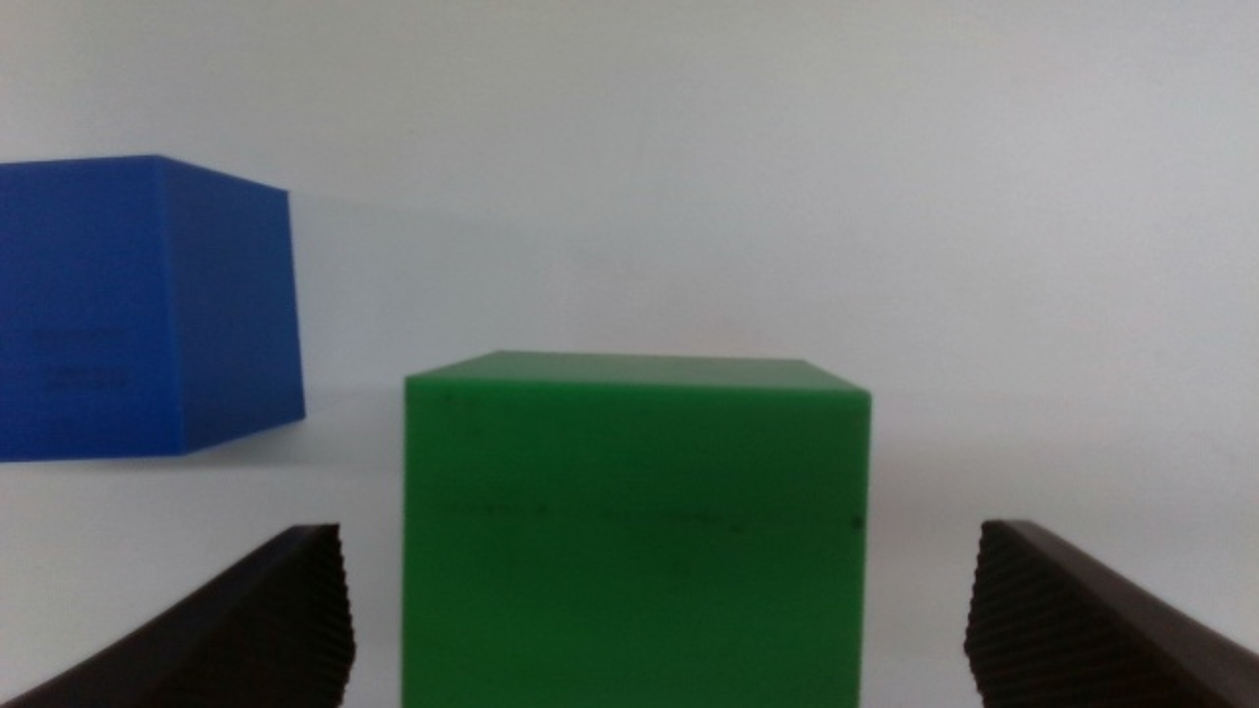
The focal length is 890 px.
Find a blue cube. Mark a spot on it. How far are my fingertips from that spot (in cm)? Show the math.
Where the fingertips would meet: pixel (671, 598), depth ≈ 11.9 cm
Blue cube: pixel (150, 356), depth ≈ 14.5 cm
Ahead = object depth - fingertip depth = 14.5 - 11.9 = 2.6 cm
Right of the fingertips ≈ -8.3 cm
Down from the fingertips ≈ -3.2 cm
Distance = √(ahead² + right² + down²) = √(2.6² + (-8.3)² + (-3.2)²) = 9.3 cm
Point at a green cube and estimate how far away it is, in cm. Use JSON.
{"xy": [636, 484], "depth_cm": 10.7}
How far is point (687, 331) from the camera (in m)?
0.186
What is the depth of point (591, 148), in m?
0.186
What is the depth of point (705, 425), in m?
0.107
